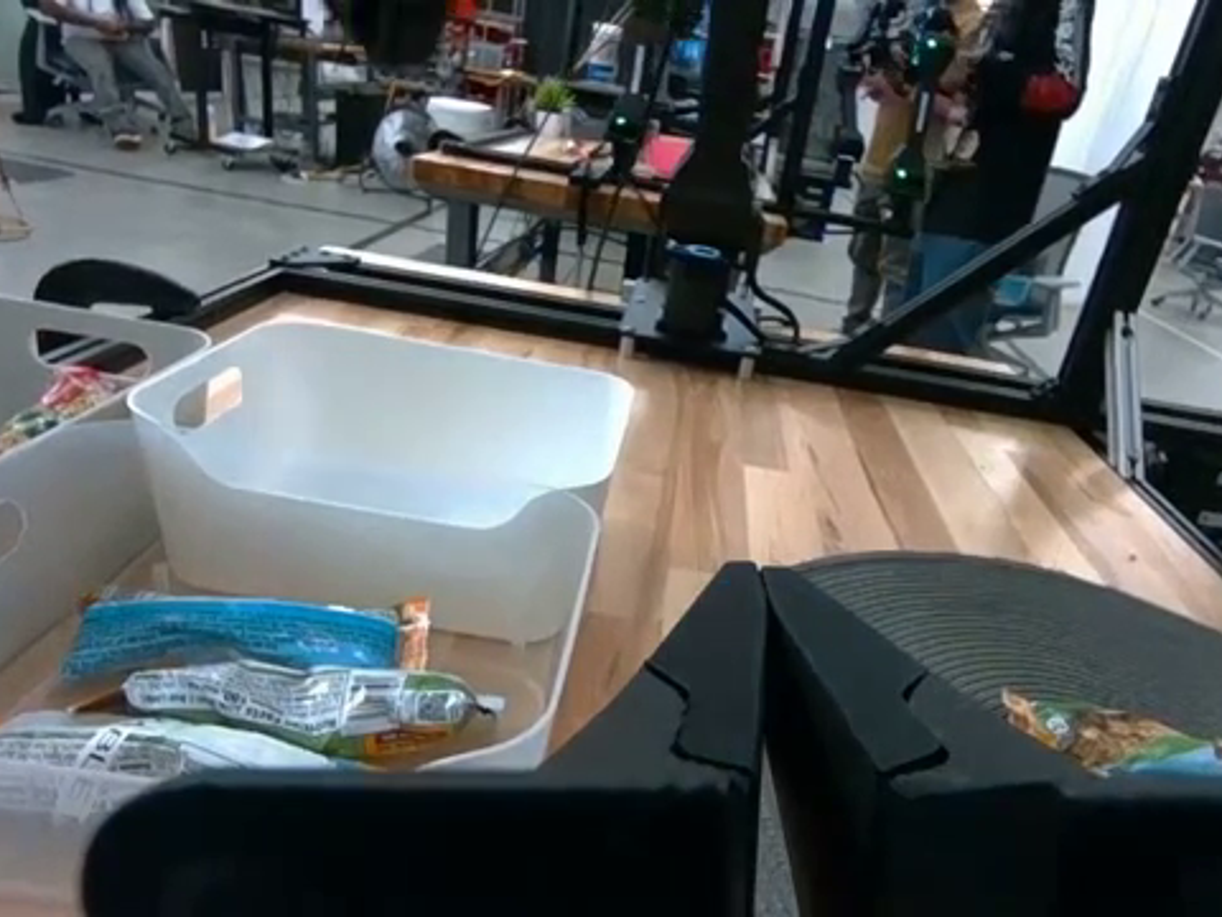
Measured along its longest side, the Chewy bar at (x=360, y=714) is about 10.4 cm.
